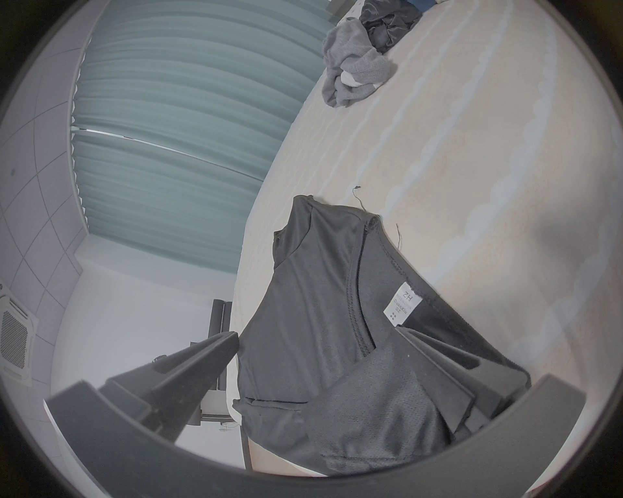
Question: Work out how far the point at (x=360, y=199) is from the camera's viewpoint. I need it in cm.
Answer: approximately 19.5 cm

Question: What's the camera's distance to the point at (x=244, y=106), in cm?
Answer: approximately 106.7 cm

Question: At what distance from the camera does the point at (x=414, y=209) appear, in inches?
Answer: approximately 5.1 in

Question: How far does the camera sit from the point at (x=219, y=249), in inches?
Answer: approximately 85.9 in

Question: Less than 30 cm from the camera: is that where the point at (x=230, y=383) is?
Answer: no

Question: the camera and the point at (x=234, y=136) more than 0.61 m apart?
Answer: yes

